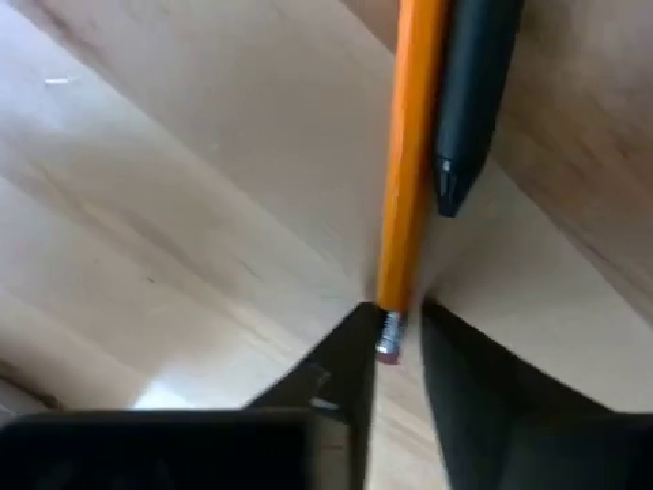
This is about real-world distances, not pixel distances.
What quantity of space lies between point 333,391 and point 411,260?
3.4 centimetres

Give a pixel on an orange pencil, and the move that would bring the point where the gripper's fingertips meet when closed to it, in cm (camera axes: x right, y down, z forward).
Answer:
(404, 162), offset (-0.8, -3.4, -3.6)

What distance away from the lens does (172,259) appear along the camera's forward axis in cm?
11.6

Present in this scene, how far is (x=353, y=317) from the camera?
9.3 cm

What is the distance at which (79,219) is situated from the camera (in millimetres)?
116

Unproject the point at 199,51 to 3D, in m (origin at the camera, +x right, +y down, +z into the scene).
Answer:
(-0.022, -0.034, 0.080)

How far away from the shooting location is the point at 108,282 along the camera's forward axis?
0.425ft

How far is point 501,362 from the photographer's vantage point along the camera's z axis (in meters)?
0.07

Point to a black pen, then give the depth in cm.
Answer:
[475, 94], 6.2 cm

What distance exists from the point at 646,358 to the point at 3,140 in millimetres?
155

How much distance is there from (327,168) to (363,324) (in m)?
0.03

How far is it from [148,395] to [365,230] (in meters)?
0.12

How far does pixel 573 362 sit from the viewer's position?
10.2 cm

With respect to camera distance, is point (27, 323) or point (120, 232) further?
point (27, 323)

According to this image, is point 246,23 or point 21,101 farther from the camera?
point 21,101

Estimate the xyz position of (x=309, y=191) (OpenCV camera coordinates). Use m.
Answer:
(-0.003, -0.011, 0.092)

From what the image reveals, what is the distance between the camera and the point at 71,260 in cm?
12.7

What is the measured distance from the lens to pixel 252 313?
121mm
